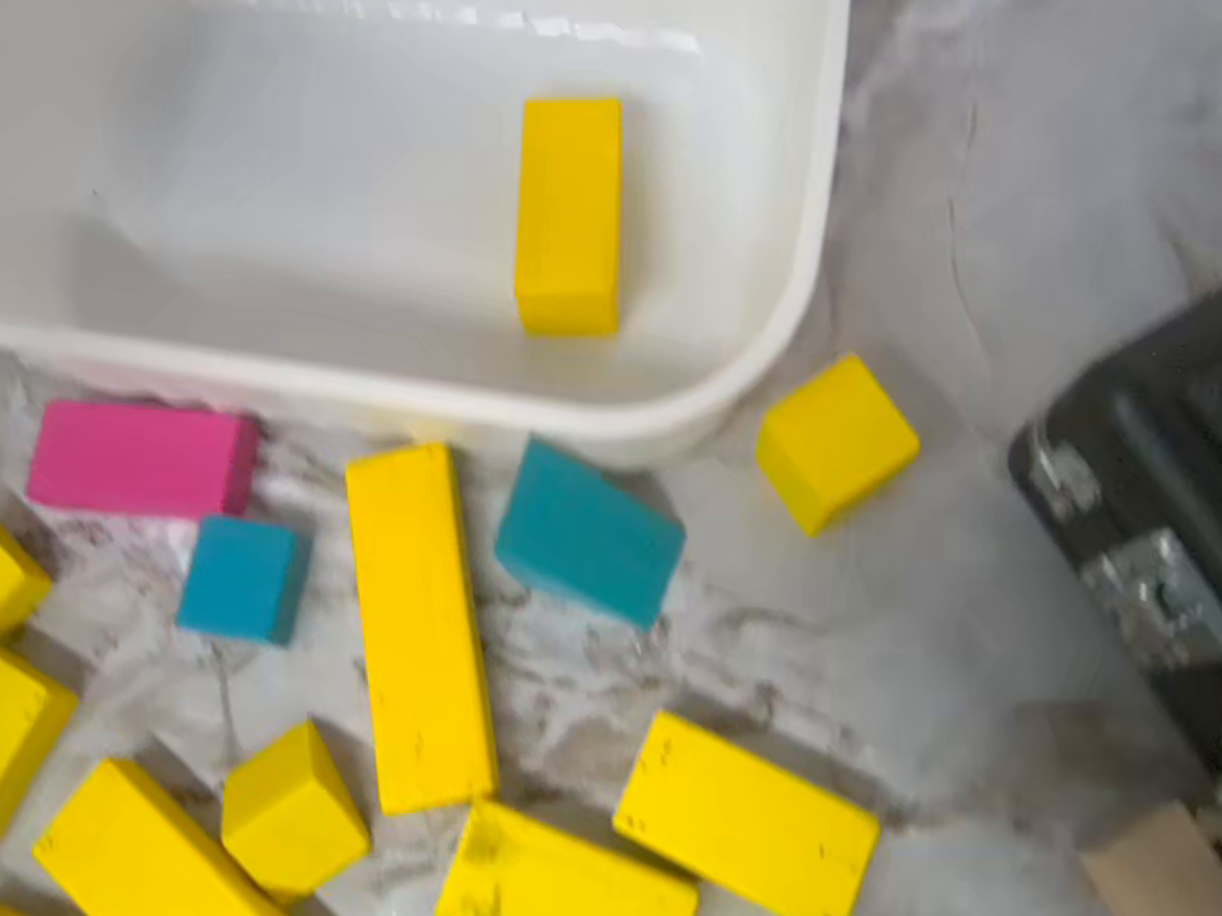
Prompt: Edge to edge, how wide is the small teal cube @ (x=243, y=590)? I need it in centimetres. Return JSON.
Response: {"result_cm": 3}

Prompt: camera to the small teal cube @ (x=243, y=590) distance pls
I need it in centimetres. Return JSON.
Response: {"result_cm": 27}

